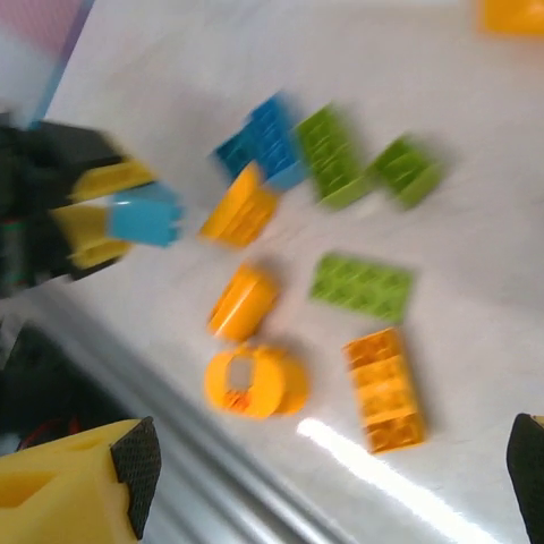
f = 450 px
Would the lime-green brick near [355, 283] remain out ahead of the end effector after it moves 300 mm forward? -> no
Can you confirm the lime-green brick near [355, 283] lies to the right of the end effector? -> yes
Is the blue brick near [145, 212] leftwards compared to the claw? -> yes
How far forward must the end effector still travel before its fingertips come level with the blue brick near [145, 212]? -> 19.7 cm
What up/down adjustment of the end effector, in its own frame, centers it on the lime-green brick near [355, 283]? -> 5.5 cm down
